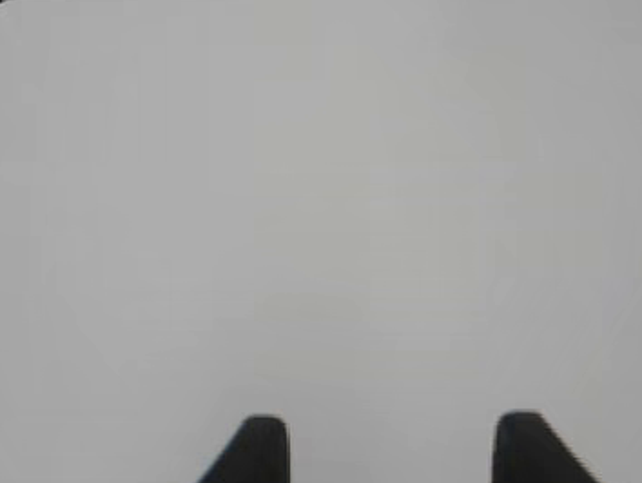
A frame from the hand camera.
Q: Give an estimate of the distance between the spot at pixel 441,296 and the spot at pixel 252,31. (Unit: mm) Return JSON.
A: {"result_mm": 297}
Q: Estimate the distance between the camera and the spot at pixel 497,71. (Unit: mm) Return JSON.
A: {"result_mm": 595}
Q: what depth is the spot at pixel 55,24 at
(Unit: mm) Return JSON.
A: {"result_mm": 686}
